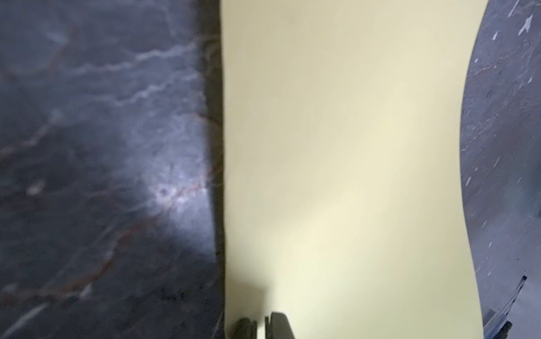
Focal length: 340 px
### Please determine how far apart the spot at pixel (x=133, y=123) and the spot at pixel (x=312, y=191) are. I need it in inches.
Best guess: 2.0 in.

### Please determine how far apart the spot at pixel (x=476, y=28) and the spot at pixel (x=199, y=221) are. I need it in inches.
Best guess: 4.2 in.

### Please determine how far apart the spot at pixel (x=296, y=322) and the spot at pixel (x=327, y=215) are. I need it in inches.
Best guess: 1.3 in.

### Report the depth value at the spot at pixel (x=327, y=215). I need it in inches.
Roughly 3.8 in.

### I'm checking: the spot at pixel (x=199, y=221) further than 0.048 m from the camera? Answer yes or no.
Yes

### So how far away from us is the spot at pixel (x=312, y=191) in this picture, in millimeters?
I'd estimate 89 mm.

